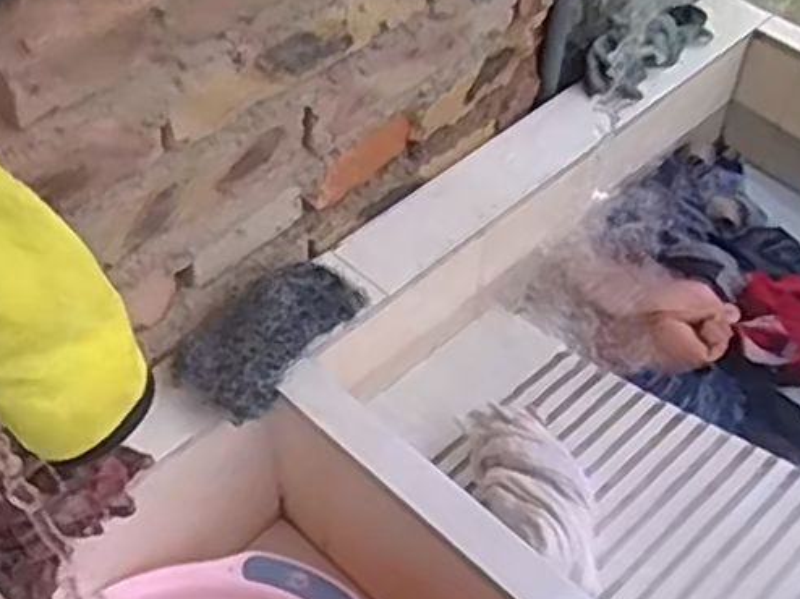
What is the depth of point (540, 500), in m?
0.726
